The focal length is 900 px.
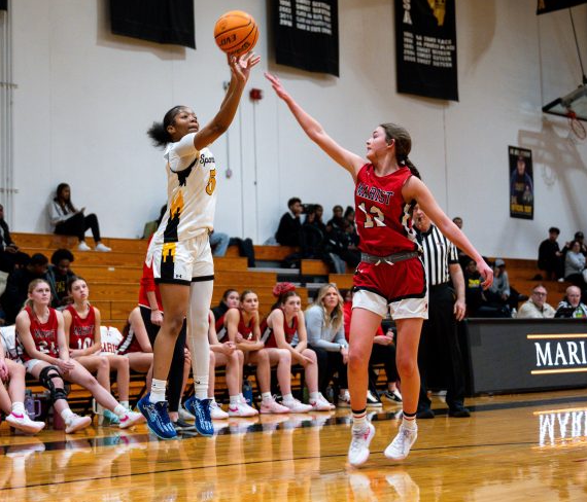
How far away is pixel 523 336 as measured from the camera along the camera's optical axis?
9.85 metres

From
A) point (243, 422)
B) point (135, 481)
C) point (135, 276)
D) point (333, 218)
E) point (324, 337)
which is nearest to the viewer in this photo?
point (135, 481)

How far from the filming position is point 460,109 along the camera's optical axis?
1831cm

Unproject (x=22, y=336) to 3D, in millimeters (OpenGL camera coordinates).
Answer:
(-2072, -657, -6892)

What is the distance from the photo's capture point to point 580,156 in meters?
20.6

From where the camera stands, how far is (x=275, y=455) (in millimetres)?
4622

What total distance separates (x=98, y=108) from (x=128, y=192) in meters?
1.34

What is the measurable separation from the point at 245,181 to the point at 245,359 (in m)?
7.07

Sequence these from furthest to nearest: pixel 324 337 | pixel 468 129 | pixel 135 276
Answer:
pixel 468 129
pixel 135 276
pixel 324 337

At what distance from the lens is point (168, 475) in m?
3.86

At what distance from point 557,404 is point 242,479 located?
513 cm

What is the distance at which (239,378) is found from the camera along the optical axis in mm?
8133

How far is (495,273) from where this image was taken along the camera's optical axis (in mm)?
15857

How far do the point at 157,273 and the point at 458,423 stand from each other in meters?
2.71

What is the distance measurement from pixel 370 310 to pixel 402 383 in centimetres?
43

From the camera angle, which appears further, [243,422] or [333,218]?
[333,218]

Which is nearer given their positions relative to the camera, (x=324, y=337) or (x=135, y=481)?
(x=135, y=481)

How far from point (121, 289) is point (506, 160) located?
34.9ft

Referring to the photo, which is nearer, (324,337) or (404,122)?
(324,337)

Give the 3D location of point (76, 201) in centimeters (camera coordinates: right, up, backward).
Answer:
(-319, 73, -1327)

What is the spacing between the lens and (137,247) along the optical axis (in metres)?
13.2

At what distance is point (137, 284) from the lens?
11.3 m

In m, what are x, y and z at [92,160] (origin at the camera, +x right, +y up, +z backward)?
(-3.01, 1.35, -13.47)
